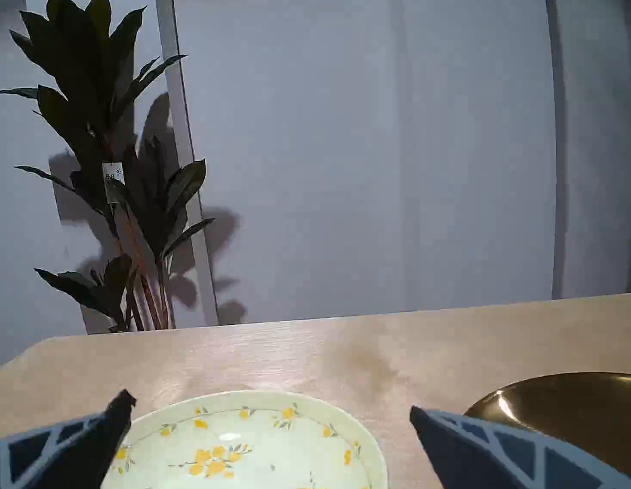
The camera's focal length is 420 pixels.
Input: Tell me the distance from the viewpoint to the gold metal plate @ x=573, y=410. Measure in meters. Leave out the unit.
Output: 0.27
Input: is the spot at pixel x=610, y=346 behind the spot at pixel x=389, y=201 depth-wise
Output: no
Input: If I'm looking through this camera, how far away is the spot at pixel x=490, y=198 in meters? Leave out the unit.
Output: 1.48
